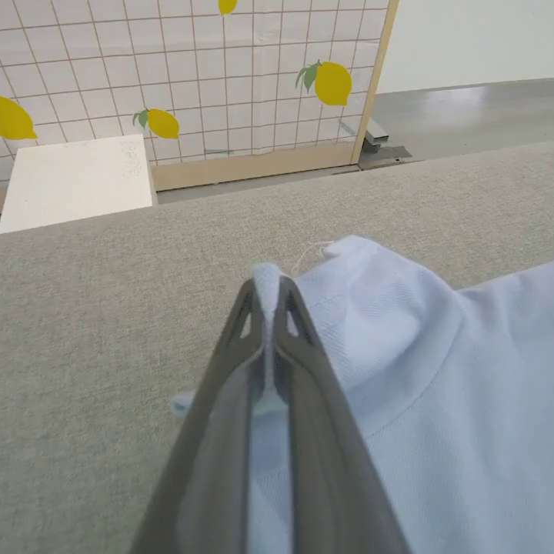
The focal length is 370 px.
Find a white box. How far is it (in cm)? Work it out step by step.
Pixel: (75, 181)
Edges: (7, 191), (148, 166)
Span in the image = sqrt((148 - 7)^2 + (191 - 166)^2) = 143 px
Real span ≈ 22.7 cm
Depth = focal length * real span / span in the image = 370 * 22.7 / 143 = 58.7 cm
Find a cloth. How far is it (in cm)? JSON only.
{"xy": [533, 385], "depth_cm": 16.3}
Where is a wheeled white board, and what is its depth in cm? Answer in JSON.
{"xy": [533, 39], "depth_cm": 96.9}
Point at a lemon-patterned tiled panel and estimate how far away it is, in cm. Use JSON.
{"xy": [73, 70], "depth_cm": 59.1}
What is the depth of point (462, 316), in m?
0.175
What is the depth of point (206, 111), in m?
0.703
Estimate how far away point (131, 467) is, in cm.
14.4
